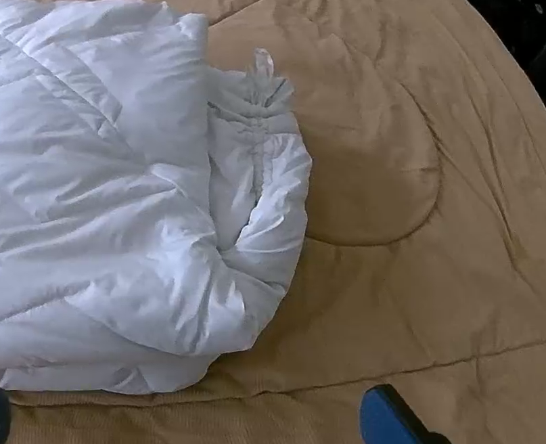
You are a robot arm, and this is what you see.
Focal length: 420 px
Measure the straight-line distance from the point at [395, 56] to the bedspread at [427, 296]. Give it in millimeters.
Answer: The 3D distance between the point at [395, 56] and the bedspread at [427, 296] comes to 330 mm.
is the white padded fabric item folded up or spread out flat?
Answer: It's folded up.
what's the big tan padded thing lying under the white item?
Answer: It's a quilted bedspread or comforter.
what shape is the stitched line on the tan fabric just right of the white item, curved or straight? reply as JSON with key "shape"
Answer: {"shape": "curved"}
Range to the point at [69, 441]? Give it in millimeters.
Answer: The camera sees the point at [69, 441] at a depth of 231 mm.
How far off is the bedspread at [427, 296] from whoever took this picture? Give it in millimeters.
Answer: The z-distance from the camera to the bedspread at [427, 296] is 373 mm.
